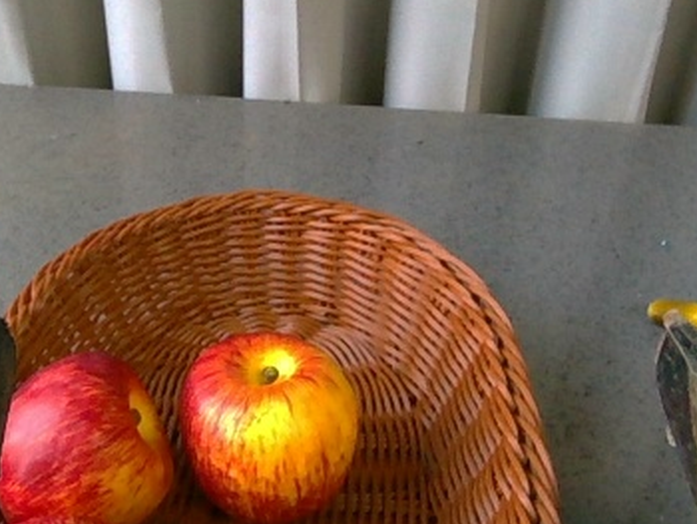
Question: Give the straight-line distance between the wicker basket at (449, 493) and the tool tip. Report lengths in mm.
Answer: 256 millimetres

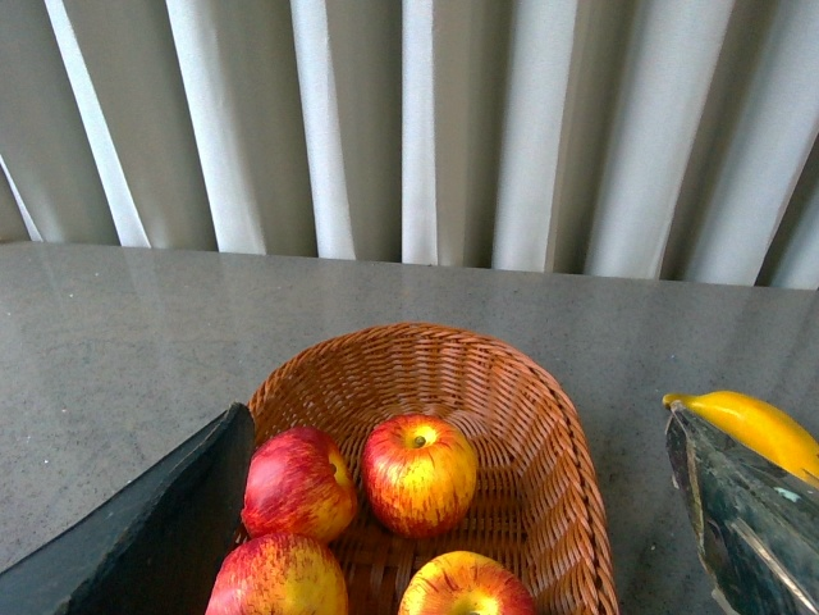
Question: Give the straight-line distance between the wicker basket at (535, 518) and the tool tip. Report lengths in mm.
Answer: 255 millimetres

